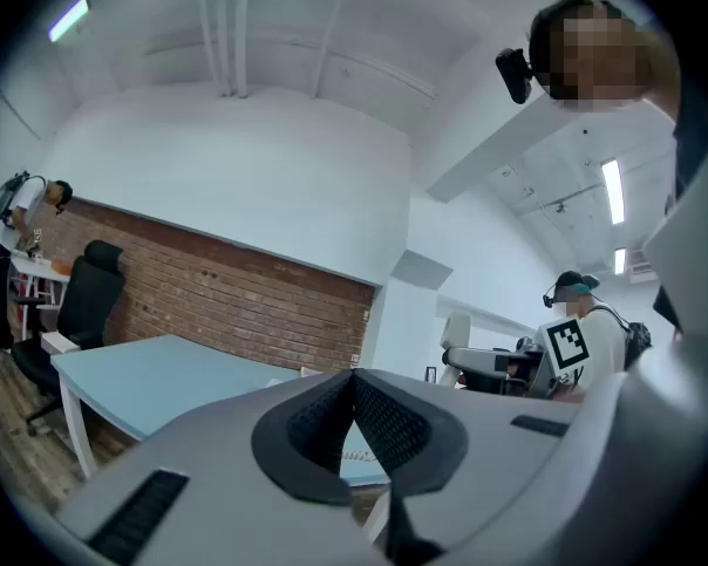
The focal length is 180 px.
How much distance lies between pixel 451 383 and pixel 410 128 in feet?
7.319

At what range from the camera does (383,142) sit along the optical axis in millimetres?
1390

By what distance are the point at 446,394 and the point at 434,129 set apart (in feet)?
6.167

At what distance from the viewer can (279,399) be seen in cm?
6.8

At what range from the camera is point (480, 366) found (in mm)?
178

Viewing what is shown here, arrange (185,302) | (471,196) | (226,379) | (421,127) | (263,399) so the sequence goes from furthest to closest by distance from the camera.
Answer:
(471,196)
(421,127)
(185,302)
(226,379)
(263,399)

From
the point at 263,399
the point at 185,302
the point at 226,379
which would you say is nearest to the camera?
the point at 263,399

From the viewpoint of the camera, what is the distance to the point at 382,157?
4.421 feet

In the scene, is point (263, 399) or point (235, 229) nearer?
point (263, 399)

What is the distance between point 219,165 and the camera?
899 millimetres

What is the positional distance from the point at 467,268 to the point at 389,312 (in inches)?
36.06

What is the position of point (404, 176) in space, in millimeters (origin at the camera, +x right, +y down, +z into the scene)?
(449, -935, 1388)

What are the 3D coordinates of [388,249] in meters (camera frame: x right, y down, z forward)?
(0.241, -0.237, 1.207)

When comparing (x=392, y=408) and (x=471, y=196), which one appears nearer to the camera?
(x=392, y=408)

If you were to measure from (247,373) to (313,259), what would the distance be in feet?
2.382

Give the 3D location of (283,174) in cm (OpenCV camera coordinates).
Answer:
(-47.7, -74.2, 104.0)

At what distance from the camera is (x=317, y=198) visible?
3.589ft

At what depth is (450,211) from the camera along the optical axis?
1.199 m

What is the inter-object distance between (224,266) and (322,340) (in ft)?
2.626

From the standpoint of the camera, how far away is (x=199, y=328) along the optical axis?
0.868 m

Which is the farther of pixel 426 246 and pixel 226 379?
pixel 426 246

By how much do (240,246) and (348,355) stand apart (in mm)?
1024

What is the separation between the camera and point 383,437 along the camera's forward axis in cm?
7.3
